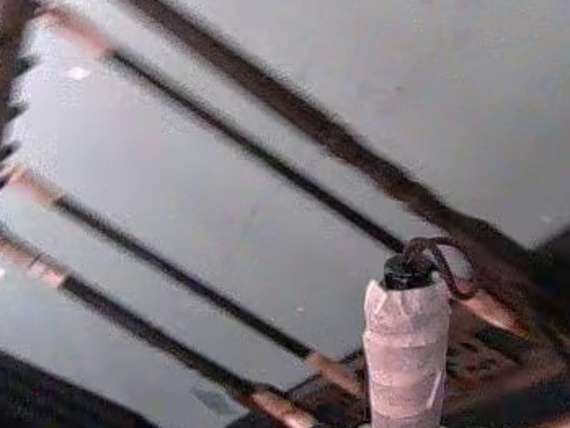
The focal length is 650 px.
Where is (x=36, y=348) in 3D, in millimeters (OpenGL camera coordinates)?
(-368, -200, -1035)

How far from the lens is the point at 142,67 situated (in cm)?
24.2

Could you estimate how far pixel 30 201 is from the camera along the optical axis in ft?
2.326

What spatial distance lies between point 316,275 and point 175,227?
0.476 feet

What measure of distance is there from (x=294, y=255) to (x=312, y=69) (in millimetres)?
224

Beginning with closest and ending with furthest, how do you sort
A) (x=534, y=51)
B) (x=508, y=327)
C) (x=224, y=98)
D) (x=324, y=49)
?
1. (x=508, y=327)
2. (x=534, y=51)
3. (x=324, y=49)
4. (x=224, y=98)

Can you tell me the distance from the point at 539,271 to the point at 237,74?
0.145m

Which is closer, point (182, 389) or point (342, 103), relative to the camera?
point (342, 103)

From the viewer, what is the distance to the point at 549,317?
254 millimetres

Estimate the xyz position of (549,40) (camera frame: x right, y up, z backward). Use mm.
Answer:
(154, 101, -352)

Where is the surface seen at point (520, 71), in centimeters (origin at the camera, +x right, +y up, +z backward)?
(14.4, 8.7, -37.5)

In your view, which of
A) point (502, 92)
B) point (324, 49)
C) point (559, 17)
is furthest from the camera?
point (324, 49)

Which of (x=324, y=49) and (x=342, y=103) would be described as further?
(x=342, y=103)

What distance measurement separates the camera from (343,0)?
385 millimetres

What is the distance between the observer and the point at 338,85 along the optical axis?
0.437m

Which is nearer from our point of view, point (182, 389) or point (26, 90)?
point (26, 90)

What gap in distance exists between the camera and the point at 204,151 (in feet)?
1.779

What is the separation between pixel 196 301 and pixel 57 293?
21.7 centimetres

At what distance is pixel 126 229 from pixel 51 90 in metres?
0.177

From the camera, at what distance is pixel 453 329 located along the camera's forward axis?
1.007ft

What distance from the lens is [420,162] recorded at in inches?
18.20

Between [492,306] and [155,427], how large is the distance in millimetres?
951

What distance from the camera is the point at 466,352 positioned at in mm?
317
